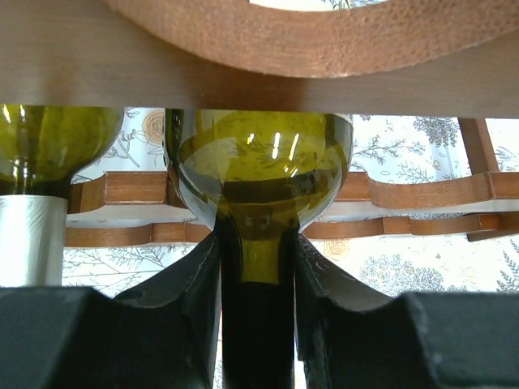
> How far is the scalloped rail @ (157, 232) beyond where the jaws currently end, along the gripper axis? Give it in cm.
It's 5.5 centimeters.
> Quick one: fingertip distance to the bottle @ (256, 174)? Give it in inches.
Something like 2.1 inches.
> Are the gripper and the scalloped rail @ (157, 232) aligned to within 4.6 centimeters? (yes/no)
no
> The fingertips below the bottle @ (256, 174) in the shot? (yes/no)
Yes.
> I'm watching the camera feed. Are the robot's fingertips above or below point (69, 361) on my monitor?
In the image, the robot's fingertips are above point (69, 361).
